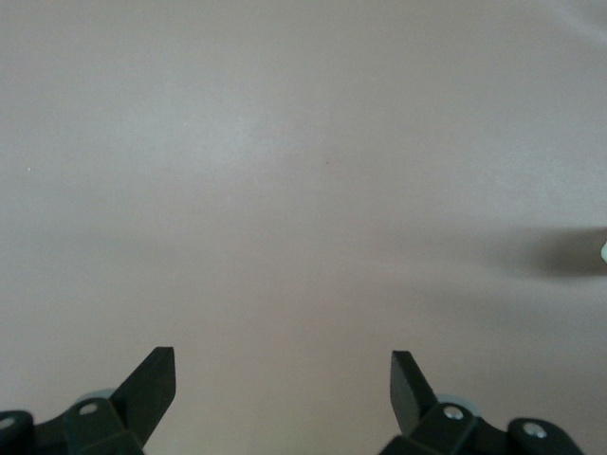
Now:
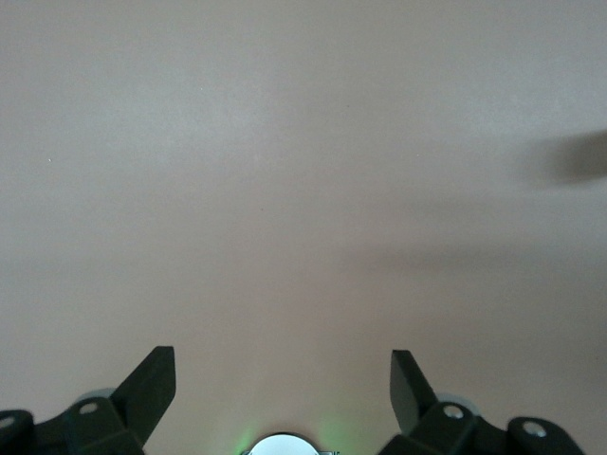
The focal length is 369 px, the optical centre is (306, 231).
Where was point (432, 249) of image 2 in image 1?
[395, 321]
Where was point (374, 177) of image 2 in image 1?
[345, 237]
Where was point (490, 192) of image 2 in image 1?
[464, 272]
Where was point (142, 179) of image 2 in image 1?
[115, 202]
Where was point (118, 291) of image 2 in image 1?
[73, 308]
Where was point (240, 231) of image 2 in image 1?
[202, 270]
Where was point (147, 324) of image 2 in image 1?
[96, 347]
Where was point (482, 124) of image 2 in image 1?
[463, 201]
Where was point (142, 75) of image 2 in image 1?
[132, 102]
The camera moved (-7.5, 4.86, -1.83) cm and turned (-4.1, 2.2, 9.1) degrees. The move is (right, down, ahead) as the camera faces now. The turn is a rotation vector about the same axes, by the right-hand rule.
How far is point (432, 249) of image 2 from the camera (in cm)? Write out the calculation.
Match in image 1: (395, 321)
Lens distortion: small
With the camera's turn undone = (395, 321) rotated by (4.1, -2.2, -9.1) degrees = (390, 279)
Shift in x = 390 - 432 = -42 px
Pixels from centre = 390 - 306 = 84 px
Depth = (focal length * move right - pixels from centre * move ahead) / shift = (369 * (-7.5) - 84 * (-1.83)) / (-42) = (-2767.5 - (-153.72)) / (-42) = -2613.78 / (-42) = 62.2 cm
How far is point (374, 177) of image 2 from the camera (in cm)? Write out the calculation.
Match in image 1: (345, 237)
Lens distortion: small
With the camera's turn undone = (345, 237) rotated by (4.1, -2.2, -9.1) degrees = (329, 206)
Shift in x = 329 - 374 = -45 px
Pixels from centre = 329 - 306 = 23 px
Depth = (focal length * move right - pixels from centre * move ahead) / shift = (369 * (-7.5) - 23 * (-1.83)) / (-45) = (-2767.5 - (-42.09)) / (-45) = -2725.41 / (-45) = 60.6 cm
